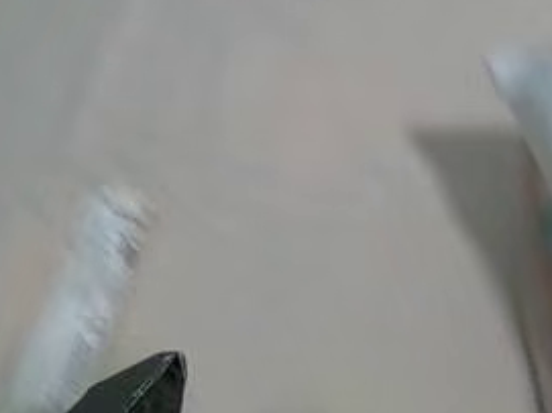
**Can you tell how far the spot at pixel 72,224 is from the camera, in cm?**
44.4 cm.

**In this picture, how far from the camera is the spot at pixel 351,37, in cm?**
51.1 cm.

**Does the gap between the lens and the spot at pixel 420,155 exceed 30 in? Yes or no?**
No.

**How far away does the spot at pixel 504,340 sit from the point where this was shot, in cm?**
38.6 cm.

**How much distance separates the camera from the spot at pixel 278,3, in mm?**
533 mm.

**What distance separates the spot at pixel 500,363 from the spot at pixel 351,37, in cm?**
22.8 cm.

